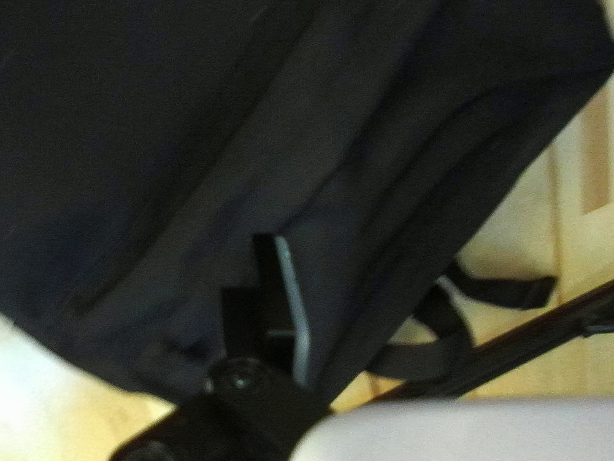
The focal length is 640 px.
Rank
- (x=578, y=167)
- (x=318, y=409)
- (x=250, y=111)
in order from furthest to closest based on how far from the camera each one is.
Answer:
(x=578, y=167), (x=250, y=111), (x=318, y=409)

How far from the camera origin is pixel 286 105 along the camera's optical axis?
0.890 ft

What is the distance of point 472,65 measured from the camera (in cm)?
31.0

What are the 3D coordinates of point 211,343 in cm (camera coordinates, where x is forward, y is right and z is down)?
(30.9, -4.7, 5.5)

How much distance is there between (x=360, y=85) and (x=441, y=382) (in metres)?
0.309

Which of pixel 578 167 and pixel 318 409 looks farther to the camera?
pixel 578 167

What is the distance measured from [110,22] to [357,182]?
0.420ft

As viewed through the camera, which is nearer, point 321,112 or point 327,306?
point 321,112

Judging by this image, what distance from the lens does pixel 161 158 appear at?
10.70 inches

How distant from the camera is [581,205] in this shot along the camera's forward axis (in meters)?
0.536

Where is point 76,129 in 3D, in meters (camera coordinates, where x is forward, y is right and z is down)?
(0.252, -0.093, -0.041)

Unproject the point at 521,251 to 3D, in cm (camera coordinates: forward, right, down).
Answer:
(52.4, 16.1, 1.7)

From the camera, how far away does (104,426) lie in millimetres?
407

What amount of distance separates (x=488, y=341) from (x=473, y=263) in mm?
75

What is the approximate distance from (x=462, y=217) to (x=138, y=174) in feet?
0.596

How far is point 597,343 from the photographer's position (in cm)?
60.4

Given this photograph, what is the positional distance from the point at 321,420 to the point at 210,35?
20.1 cm

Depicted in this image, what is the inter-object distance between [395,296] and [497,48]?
0.438 ft

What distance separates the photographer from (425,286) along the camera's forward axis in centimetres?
37.1

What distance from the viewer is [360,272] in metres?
0.332

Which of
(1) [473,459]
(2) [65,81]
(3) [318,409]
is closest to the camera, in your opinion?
(1) [473,459]

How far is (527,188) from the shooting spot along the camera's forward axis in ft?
1.654

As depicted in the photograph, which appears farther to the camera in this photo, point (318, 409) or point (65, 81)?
point (65, 81)
